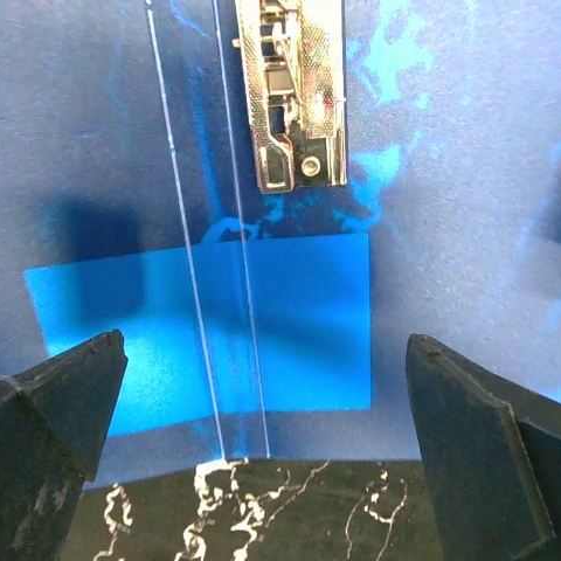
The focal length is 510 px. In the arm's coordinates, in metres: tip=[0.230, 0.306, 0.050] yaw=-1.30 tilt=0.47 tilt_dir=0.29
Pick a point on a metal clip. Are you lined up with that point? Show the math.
Metal clip: pixel (291, 43)
Where the gripper would land: (264, 298)
Error right in the image ≈ 0.009 m
Error up in the image ≈ 0.082 m
Image right, in the arm's axes = (cos(yaw), sin(yaw)) = (cos(-1.30), sin(-1.30)) = (0.267, -0.964)
Image up, in the arm's axes = (-sin(yaw), cos(yaw)) = (0.964, 0.267)
Move = error right · image right + error up · image up = 0.009 · (0.267, -0.964) + 0.082 · (0.964, 0.267) = (0.081, 0.013) m
Target = tip + move = (0.230, 0.306) + (0.081, 0.013) = (0.311, 0.319) m
Distance to move = √(0.081² + 0.013²) = 0.082 m
Lined up (within 0.02 m)? 0.082 ≥ 0.02, so no
